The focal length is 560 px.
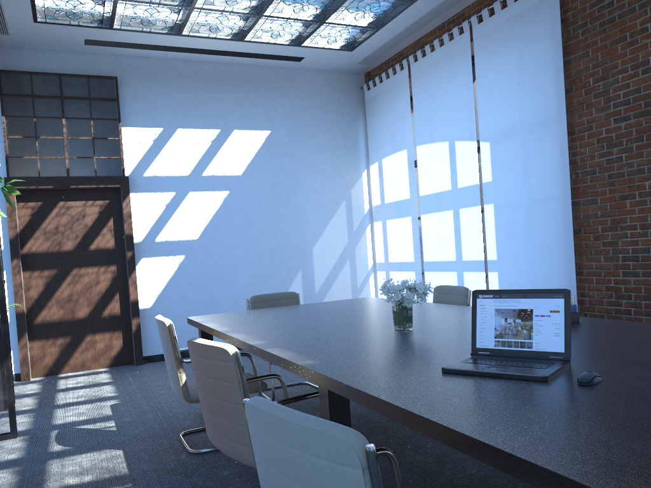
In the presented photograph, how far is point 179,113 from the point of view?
7.57 metres

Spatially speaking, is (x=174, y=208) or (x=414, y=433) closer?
(x=414, y=433)

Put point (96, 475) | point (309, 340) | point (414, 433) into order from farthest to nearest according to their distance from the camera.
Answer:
point (414, 433) > point (96, 475) > point (309, 340)

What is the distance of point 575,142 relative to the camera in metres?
5.24

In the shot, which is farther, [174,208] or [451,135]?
[174,208]

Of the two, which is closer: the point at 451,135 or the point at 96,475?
the point at 96,475

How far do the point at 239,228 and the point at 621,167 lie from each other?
4852 millimetres

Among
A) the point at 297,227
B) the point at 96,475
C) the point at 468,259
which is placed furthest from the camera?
the point at 297,227

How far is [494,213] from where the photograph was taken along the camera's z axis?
20.3 feet

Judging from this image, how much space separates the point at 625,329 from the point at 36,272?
6.51 metres

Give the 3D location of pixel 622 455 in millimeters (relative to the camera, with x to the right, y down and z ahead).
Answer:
(639, 408, 1211)

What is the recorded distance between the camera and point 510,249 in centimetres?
601

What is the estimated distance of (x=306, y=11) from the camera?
636 centimetres

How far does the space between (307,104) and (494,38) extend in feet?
10.2

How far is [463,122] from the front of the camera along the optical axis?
655 centimetres

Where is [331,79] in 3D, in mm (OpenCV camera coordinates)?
(91, -2816, 8490)

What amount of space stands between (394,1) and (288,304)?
3.59 metres

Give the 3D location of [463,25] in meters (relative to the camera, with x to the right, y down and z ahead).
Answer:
(1.57, -2.75, 6.41)

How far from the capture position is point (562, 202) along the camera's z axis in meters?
5.33

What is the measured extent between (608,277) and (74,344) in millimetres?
6101

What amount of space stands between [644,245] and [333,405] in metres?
3.56

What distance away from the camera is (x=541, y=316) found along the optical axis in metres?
2.15

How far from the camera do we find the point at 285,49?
7.46 meters
